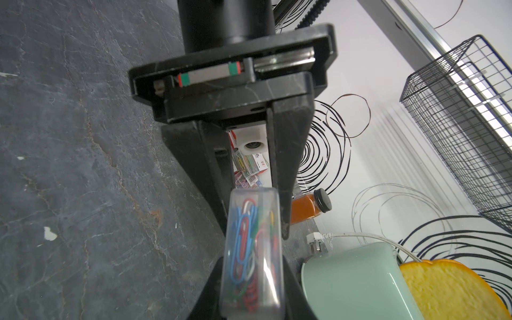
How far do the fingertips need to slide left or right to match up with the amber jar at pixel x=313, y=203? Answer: 118 millimeters right
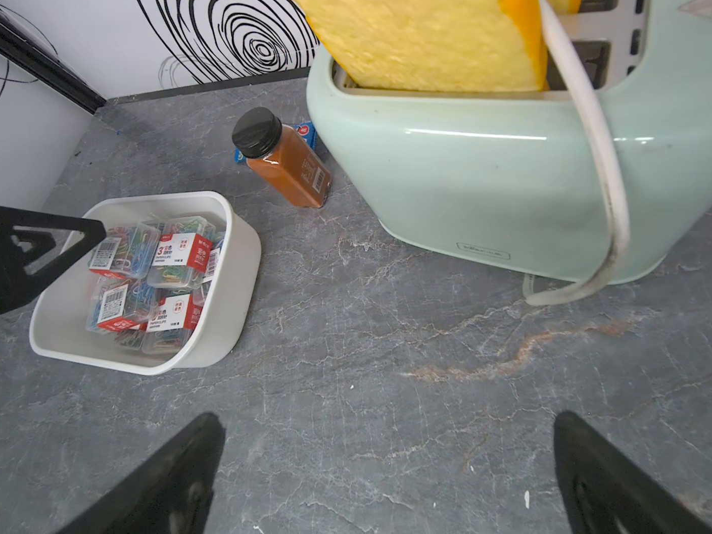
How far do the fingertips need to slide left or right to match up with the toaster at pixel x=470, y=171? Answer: 40 millimeters right
